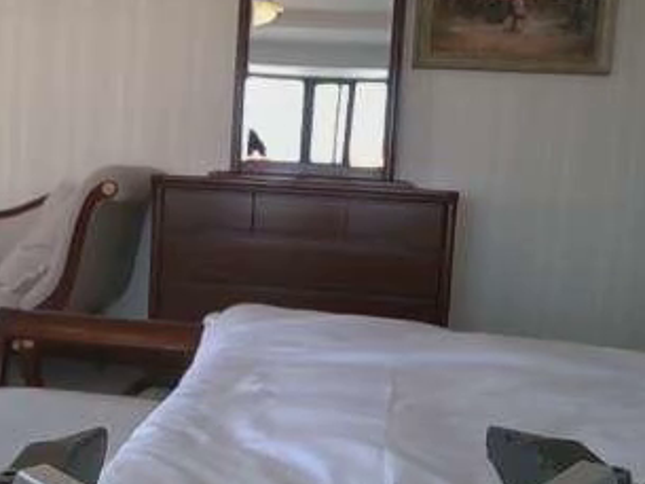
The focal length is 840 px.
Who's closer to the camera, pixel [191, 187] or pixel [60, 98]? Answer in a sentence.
Of pixel [191, 187] and pixel [60, 98], the camera is closer to pixel [191, 187].
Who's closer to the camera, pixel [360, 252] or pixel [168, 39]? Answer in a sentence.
Of pixel [360, 252] and pixel [168, 39], the camera is closer to pixel [360, 252].
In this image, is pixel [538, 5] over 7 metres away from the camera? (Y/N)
N
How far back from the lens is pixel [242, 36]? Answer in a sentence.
The camera sees pixel [242, 36] at a depth of 3.51 metres.
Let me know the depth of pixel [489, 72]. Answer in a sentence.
In camera coordinates, pixel [489, 72] has a depth of 3.53 metres.
